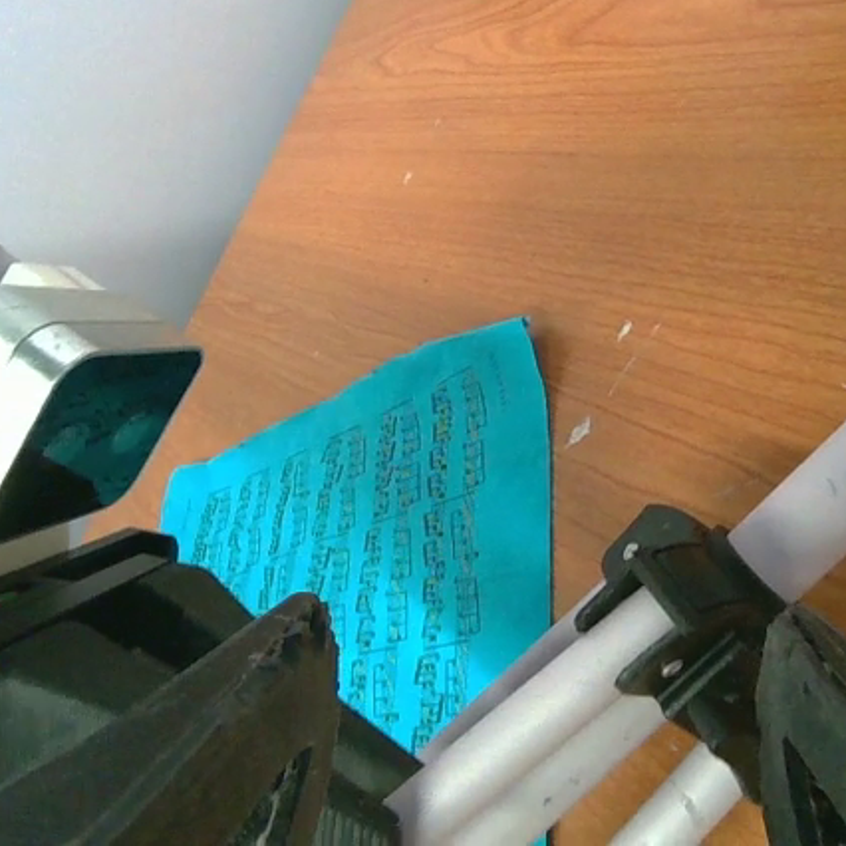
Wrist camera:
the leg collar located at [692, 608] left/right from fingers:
1.0 inches to the right.
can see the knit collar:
No.
